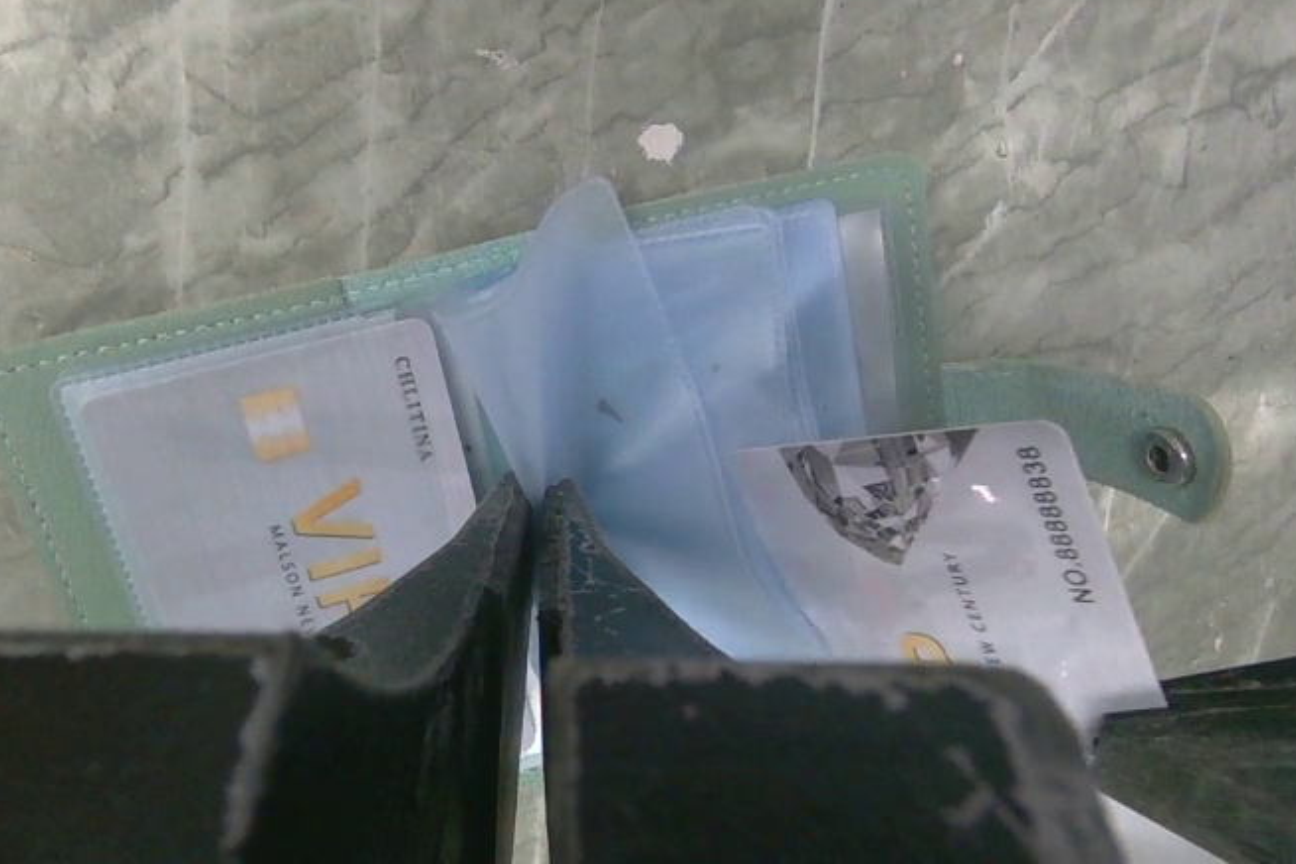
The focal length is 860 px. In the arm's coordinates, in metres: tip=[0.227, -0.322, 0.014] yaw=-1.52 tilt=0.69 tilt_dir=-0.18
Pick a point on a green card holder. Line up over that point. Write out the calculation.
Green card holder: at (16, 411)
Spot straight below the gripper: (535, 480)
Gap right in the picture ≈ -0.085 m
Gap up in the picture ≈ 0.015 m
Picture right, in the arm's axes = (cos(yaw), sin(yaw)) = (cos(-1.52), sin(-1.52)) = (0.051, -0.999)
Picture up, in the arm's axes = (-sin(yaw), cos(yaw)) = (0.999, 0.051)
Move = gap right × picture right + gap up × picture up = -0.085 × (0.051, -0.999) + 0.015 × (0.999, 0.051) = (0.011, 0.086) m
Target = tip + move = (0.227, -0.322) + (0.011, 0.086) = (0.238, -0.236) m
Distance to move = √(0.011² + 0.086²) = 0.087 m
Lined up already (within 0.02 m)? 0.087 ≥ 0.02, so no
